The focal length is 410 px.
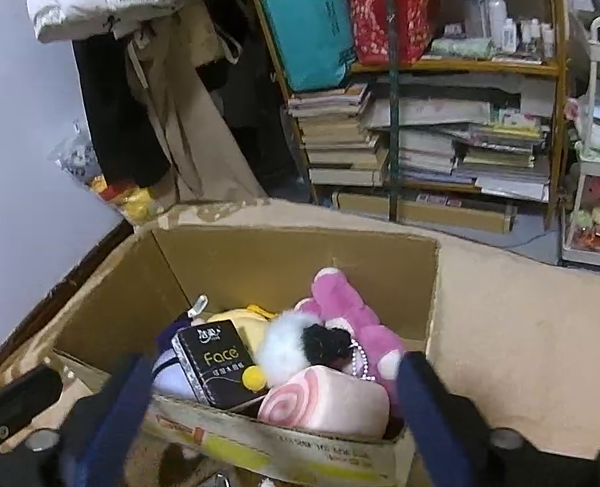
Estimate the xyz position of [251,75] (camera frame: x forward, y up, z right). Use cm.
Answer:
(107.0, 46.8, -13.0)

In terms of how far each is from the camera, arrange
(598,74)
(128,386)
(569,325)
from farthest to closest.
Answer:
(598,74)
(569,325)
(128,386)

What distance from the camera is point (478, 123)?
86.0cm

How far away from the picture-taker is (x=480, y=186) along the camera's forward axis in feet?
3.078

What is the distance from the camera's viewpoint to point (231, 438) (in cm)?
21.4

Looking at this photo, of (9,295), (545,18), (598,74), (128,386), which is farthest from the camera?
(9,295)

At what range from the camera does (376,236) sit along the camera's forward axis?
0.880ft

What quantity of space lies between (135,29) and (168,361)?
860 mm

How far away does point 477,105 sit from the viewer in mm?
863

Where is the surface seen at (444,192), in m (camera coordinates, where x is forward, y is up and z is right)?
(1.049, 0.137, 0.389)

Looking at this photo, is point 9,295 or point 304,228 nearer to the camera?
point 304,228

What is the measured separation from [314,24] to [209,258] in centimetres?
67.2

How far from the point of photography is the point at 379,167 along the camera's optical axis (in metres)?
1.030

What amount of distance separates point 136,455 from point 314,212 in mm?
367

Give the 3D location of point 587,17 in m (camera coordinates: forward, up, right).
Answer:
(0.587, 0.462, 0.598)

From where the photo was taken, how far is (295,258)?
1.002 ft

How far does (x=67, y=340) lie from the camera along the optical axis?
0.259 meters

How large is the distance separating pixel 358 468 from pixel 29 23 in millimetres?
1300

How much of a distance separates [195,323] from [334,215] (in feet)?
0.850

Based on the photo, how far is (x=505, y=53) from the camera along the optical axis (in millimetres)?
750

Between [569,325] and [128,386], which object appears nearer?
[128,386]

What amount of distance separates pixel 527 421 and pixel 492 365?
0.056 m

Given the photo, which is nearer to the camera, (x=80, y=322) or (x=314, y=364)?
(x=314, y=364)
